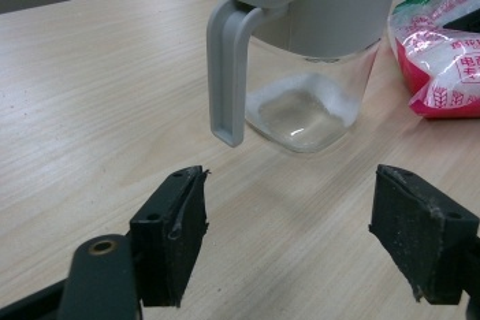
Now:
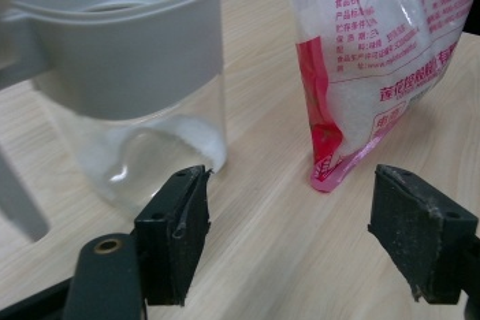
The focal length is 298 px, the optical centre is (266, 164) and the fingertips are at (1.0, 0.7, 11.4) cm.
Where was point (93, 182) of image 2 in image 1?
[251, 118]
